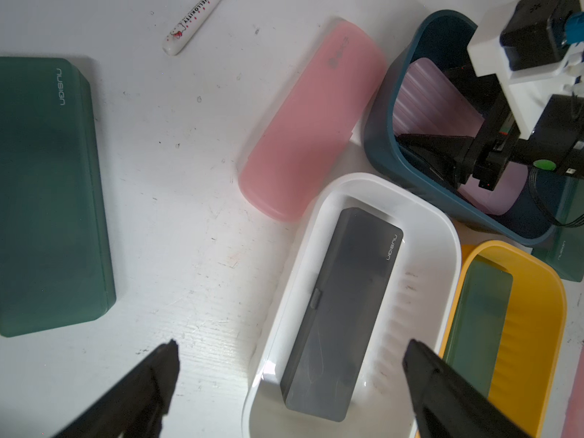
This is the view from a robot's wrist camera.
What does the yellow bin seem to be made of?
It seems to be made of plastic.
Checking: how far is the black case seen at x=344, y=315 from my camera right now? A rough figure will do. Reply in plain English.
In this image, the depth of the black case seen at x=344, y=315 is roughly 251 mm.
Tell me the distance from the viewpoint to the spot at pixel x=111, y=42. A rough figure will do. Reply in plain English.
The spot at pixel x=111, y=42 is at a depth of 221 mm.
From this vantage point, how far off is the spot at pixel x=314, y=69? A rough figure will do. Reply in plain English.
From the look of it, the spot at pixel x=314, y=69 is 254 mm from the camera.
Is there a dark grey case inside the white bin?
Yes, there is.
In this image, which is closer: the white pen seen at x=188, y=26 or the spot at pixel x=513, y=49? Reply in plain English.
Of the white pen seen at x=188, y=26 and the spot at pixel x=513, y=49, nearest the camera position is the spot at pixel x=513, y=49.
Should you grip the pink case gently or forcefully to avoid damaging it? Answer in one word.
Gently
